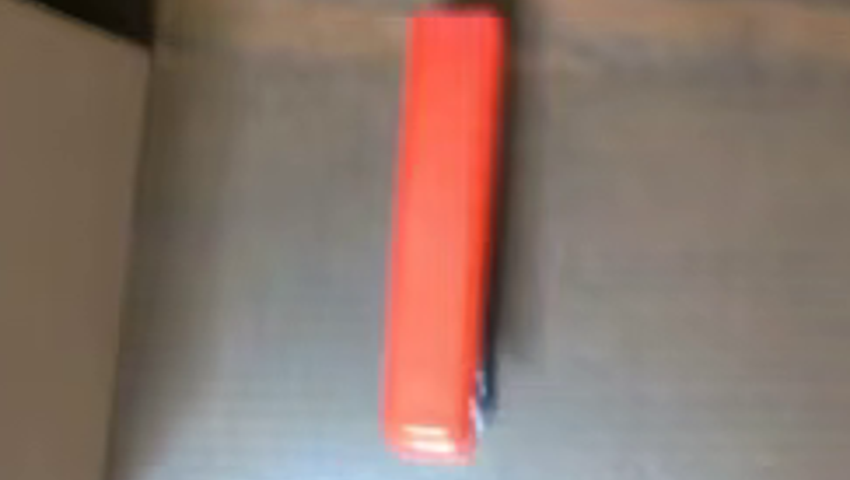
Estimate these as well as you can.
**Question:** Let me know the depth of the red utility knife at pixel <452, 64>. (in cm) Leave out the unit.
**Answer:** 26.5

**Question:** What's the minimum gripper opening that fits around the red utility knife at pixel <452, 64> (cm)? Leave out the unit.
**Answer:** 2.2

**Question:** If you measured the red utility knife at pixel <452, 64> with a tape, what would you get along its longest side (cm)? Leave out the unit.
**Answer:** 10.4

